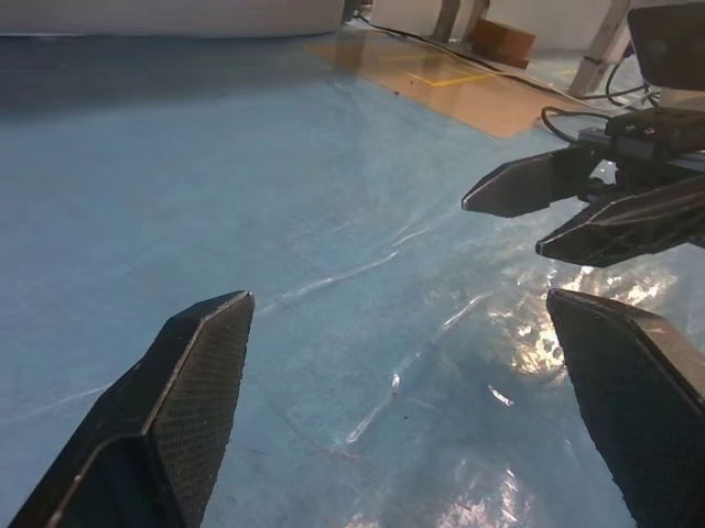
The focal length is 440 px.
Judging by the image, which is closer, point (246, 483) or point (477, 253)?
point (246, 483)

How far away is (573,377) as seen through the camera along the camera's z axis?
0.305 feet

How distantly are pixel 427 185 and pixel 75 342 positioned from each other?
276mm

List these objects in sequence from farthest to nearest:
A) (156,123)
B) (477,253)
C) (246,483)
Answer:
1. (156,123)
2. (477,253)
3. (246,483)

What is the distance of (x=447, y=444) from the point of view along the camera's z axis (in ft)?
0.567

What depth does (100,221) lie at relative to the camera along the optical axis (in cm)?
24.2

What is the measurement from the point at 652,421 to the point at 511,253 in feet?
0.799

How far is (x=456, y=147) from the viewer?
1.483 feet

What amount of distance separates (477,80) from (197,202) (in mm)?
617

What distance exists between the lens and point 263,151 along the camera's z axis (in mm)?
354

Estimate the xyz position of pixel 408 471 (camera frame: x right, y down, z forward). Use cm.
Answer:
(2.0, 7.6, 16.0)

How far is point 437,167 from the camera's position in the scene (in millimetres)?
398

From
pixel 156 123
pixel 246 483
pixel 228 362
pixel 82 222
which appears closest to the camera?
pixel 228 362

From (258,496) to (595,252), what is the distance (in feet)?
0.495

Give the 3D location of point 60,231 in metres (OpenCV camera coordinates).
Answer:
(-0.158, -0.019, 0.229)

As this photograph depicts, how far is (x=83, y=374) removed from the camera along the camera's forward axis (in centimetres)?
16.6

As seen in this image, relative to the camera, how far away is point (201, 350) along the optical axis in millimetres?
75

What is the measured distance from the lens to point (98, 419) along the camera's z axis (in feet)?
0.193

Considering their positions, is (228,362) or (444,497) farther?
(444,497)

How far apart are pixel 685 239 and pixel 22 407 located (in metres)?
0.253

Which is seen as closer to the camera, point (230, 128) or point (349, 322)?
point (349, 322)

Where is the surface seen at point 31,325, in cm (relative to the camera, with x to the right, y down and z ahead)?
(-13.6, 2.4, 17.9)

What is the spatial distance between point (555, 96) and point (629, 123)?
0.657m
